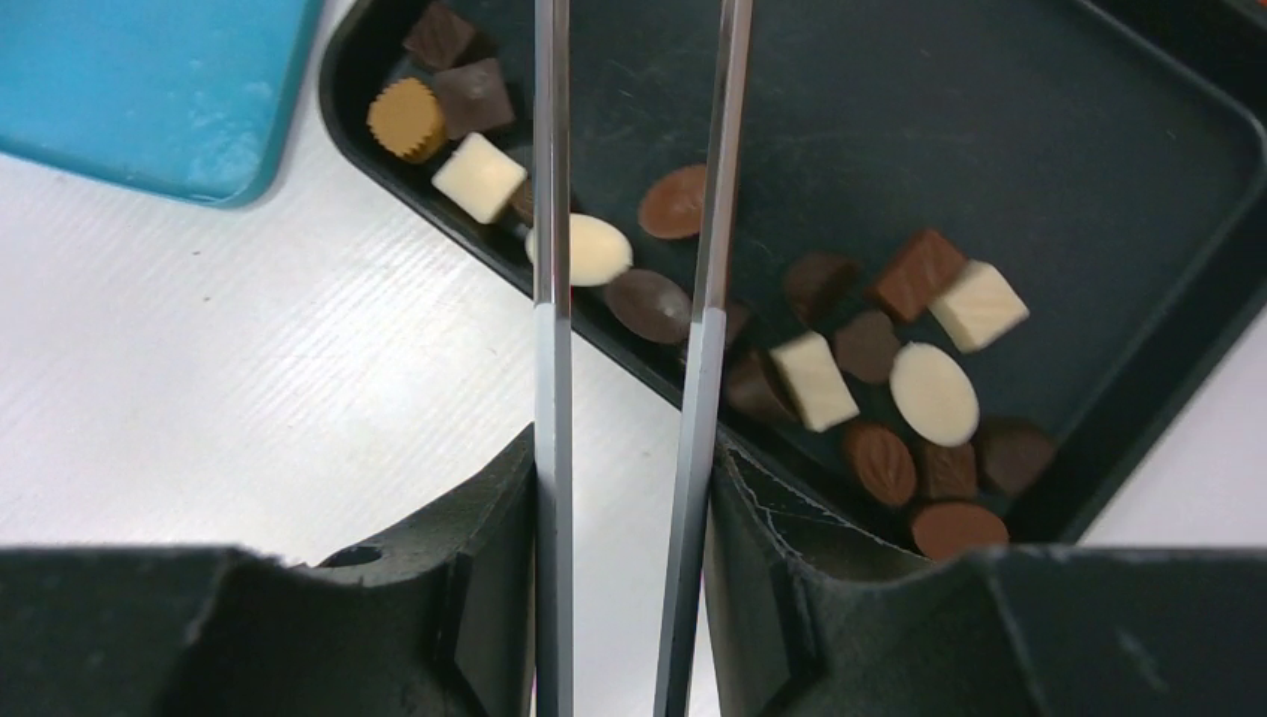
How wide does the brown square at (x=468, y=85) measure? 1.0 inches
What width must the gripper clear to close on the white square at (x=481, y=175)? 1.1 inches
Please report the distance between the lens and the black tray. 10.1 inches
